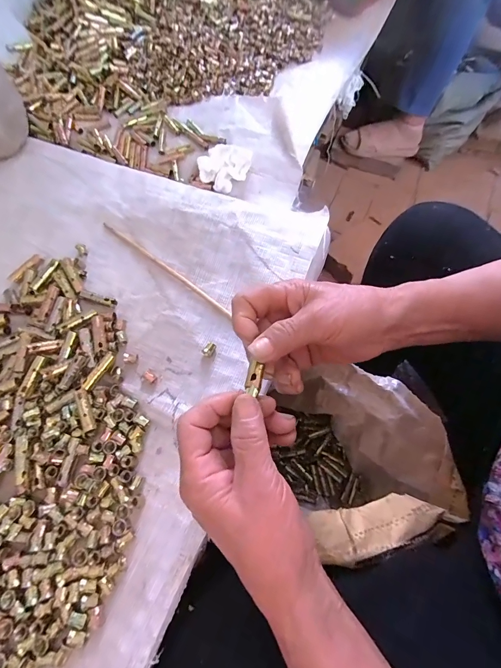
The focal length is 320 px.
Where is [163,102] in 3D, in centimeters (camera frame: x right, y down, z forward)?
(-13.2, -35.3, 48.9)

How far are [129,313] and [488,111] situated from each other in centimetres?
143.2

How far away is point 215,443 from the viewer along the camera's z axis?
22.0 centimetres

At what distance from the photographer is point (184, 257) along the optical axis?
36.8 centimetres

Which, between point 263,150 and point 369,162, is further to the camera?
point 369,162

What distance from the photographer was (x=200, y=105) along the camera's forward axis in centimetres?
48.0

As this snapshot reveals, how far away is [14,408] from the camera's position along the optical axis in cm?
30.9

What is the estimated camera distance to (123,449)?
0.291 meters

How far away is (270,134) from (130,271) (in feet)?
0.883

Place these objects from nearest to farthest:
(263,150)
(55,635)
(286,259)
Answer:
1. (55,635)
2. (286,259)
3. (263,150)

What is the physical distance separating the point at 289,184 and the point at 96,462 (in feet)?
1.288

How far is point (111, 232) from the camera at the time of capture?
15.13 inches

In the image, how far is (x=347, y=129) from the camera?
1029 millimetres

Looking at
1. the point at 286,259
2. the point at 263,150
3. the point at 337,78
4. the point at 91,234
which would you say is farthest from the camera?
the point at 337,78

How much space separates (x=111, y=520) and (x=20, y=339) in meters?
0.203

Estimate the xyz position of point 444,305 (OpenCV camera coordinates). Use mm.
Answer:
(155, -22, 257)

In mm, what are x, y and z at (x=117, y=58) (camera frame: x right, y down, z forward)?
(-209, -433, 505)

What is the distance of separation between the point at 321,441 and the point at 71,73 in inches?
27.22

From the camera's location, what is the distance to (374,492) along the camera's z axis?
0.534 m

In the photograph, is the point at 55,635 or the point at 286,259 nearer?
the point at 55,635

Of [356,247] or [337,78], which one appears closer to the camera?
[337,78]

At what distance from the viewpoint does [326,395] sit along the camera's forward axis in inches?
16.81

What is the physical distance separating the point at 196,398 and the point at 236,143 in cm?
35.4
